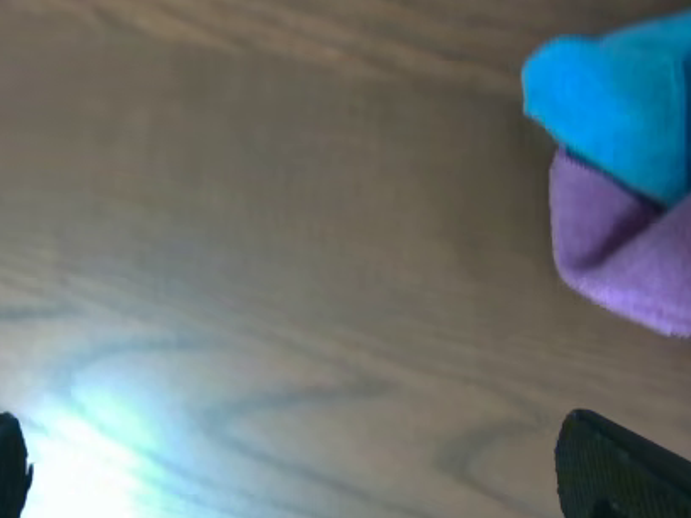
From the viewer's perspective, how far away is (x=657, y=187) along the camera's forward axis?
0.306 metres

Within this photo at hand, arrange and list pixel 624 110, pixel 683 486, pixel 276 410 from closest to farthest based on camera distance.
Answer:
pixel 683 486 → pixel 624 110 → pixel 276 410

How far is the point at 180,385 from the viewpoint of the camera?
31.8 cm

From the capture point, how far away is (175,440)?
1.033 ft

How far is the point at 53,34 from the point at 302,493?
1.070 ft

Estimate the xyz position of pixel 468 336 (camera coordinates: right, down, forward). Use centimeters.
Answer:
(6.9, 4.4, 32.7)

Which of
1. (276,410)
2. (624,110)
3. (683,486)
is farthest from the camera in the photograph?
(276,410)

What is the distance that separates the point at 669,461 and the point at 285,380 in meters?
0.258

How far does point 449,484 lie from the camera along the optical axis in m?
0.319

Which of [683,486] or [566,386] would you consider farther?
[566,386]

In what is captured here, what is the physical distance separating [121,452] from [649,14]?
41.3 centimetres

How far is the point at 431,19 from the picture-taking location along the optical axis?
1.135ft

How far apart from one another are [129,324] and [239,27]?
197mm

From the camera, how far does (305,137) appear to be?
0.335 m

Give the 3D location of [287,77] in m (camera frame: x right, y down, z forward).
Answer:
(-0.037, -0.113, 0.339)

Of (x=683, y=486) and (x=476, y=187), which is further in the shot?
(x=476, y=187)

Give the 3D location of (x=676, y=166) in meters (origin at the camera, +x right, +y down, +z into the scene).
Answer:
(0.167, -0.047, 0.298)

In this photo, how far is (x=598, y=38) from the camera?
1.145 feet

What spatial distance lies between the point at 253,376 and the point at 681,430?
9.52 inches

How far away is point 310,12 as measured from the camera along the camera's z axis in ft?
1.127

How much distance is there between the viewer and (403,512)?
31.6cm

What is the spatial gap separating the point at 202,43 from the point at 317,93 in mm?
81

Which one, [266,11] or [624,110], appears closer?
[624,110]
